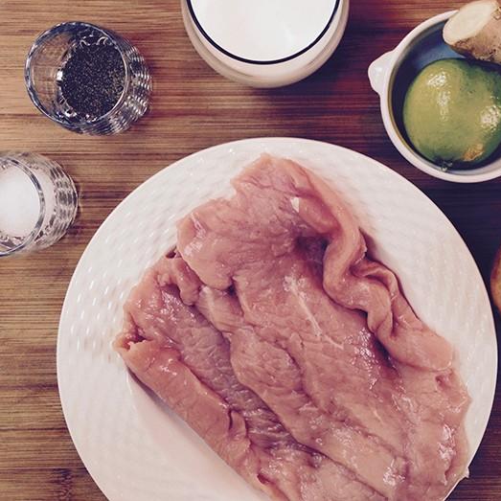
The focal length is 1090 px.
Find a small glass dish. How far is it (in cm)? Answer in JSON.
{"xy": [54, 68], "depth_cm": 58.0}
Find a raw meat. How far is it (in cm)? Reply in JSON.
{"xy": [297, 348], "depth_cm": 55.2}
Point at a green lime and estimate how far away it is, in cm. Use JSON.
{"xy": [457, 112], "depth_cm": 51.4}
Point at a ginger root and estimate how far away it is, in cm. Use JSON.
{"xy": [486, 34], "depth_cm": 50.3}
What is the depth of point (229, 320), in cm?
55.4
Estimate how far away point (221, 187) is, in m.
0.552
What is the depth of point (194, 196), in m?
0.551
